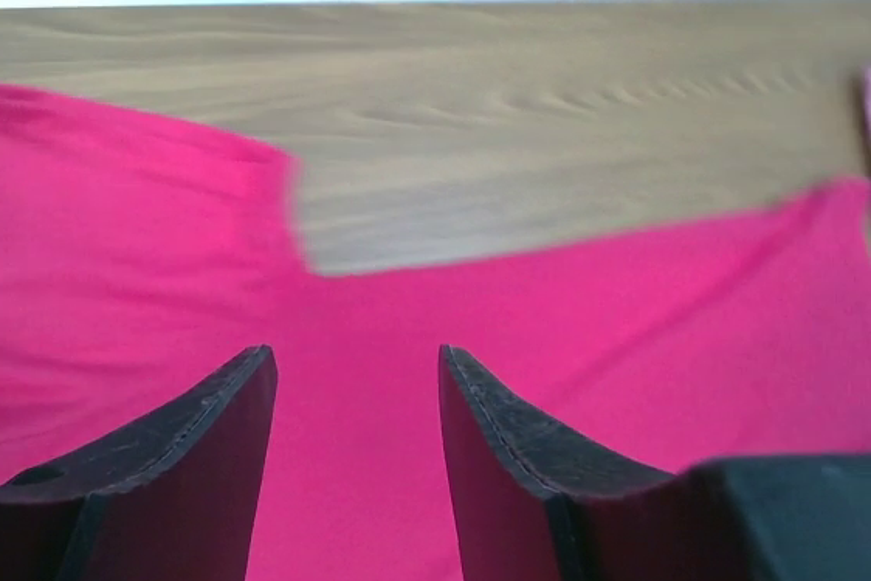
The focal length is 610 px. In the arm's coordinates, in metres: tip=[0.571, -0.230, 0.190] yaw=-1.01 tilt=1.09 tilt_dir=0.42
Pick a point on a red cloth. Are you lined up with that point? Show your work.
Red cloth: at (115, 250)
Spot straight below the gripper: (283, 379)
Error right in the picture: about -0.082 m
Error up in the picture: about 0.061 m
Picture right, in the arm's axes = (cos(yaw), sin(yaw)) = (cos(-1.01), sin(-1.01)) = (0.532, -0.847)
Picture up, in the arm's axes = (-sin(yaw), cos(yaw)) = (0.847, 0.532)
Move = error right * picture right + error up * picture up = -0.082 * (0.532, -0.847) + 0.061 * (0.847, 0.532) = (0.008, 0.102) m
Goal = tip + move = (0.571, -0.230) + (0.008, 0.102) = (0.579, -0.128) m
Length of the move = sqrt(0.008^2 + 0.102^2) = 0.102 m
Lined up (within 0.02 m)? 0.102 >= 0.02, so no
